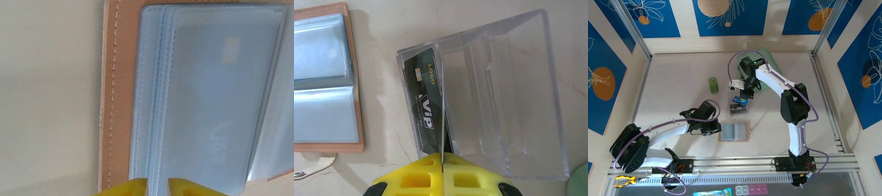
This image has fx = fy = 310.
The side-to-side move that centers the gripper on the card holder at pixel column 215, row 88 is 2.3 centimeters right.
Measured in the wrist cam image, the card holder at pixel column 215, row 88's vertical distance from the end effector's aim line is 1.5 centimeters up.
